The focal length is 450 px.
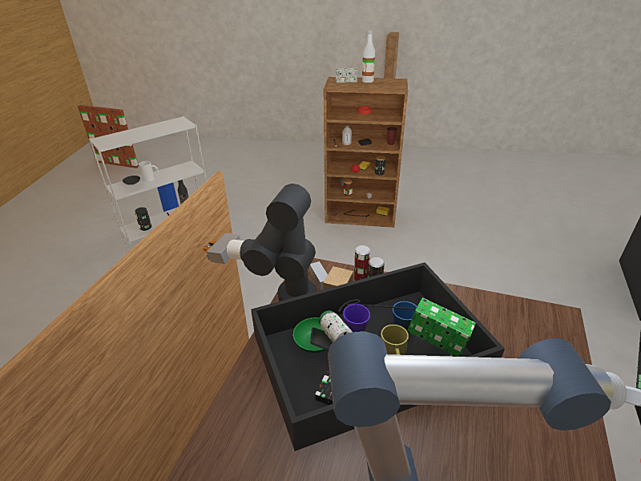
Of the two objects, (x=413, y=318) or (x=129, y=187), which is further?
(x=129, y=187)

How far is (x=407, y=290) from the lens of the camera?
5.013 ft

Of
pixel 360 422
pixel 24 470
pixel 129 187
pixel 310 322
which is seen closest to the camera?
pixel 360 422

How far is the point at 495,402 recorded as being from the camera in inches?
27.13

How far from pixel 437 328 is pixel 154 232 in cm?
86.5

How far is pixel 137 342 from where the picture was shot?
52.14 inches

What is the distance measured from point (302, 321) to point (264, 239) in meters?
0.283

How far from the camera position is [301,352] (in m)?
1.344

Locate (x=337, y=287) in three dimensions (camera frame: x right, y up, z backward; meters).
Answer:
(0.054, -0.148, -1.404)

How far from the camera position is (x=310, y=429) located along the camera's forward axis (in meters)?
1.069

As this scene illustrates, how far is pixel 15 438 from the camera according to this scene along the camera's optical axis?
0.969 meters

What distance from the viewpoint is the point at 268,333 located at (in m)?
1.398

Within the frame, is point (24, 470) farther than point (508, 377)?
Yes

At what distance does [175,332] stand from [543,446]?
1142 mm

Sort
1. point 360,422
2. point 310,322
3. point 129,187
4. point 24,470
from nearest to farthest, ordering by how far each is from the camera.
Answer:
point 360,422, point 24,470, point 310,322, point 129,187

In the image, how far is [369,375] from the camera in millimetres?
648

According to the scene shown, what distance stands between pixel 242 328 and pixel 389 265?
4.028ft

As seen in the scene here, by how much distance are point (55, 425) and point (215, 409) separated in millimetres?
376

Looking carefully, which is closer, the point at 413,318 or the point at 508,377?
the point at 508,377

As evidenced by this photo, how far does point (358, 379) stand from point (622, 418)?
200.9 cm

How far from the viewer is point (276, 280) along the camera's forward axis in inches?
111.75

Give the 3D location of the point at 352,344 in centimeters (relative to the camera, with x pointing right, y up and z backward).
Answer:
(5.0, -16.3, -69.7)

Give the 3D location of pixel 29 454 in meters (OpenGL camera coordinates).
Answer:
(-0.662, -0.487, -1.012)
